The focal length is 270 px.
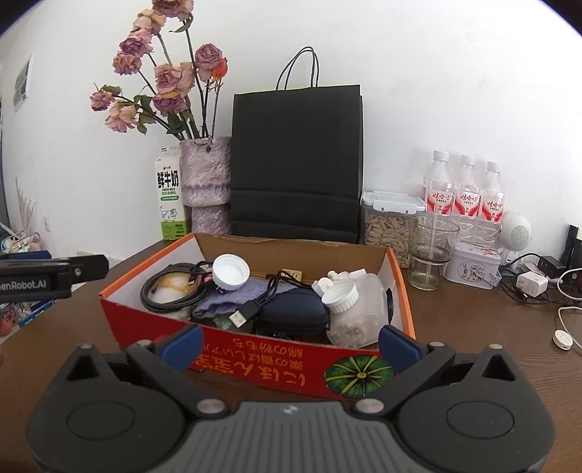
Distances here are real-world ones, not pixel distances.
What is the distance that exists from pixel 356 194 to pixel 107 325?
446 millimetres

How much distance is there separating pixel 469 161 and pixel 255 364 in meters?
0.521

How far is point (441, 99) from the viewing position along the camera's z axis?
42.0 cm

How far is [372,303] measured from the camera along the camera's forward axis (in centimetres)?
27.3

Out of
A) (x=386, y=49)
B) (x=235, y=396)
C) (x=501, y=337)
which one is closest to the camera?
(x=235, y=396)

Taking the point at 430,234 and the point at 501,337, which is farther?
the point at 430,234

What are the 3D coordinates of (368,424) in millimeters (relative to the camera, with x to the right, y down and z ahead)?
(16, 34, 48)

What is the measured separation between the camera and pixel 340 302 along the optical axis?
28.0 centimetres

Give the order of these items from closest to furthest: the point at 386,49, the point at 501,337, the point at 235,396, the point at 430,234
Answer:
the point at 235,396 → the point at 501,337 → the point at 430,234 → the point at 386,49

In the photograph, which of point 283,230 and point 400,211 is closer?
point 400,211

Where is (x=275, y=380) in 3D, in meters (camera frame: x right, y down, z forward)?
(-0.015, 0.106, 0.228)

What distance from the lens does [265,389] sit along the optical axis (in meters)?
0.238

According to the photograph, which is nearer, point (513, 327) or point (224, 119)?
point (513, 327)

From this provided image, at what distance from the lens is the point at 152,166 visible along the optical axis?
0.690 meters

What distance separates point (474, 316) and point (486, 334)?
46mm

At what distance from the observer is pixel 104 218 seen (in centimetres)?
84.7

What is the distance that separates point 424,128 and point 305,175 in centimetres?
27.6

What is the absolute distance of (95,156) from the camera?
751mm

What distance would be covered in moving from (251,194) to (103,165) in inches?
26.86

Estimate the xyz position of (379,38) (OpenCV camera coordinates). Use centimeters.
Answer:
(18.5, -47.6, 40.1)

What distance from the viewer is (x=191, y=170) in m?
0.515

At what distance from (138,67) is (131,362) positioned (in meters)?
0.634

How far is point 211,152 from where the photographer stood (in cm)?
50.1
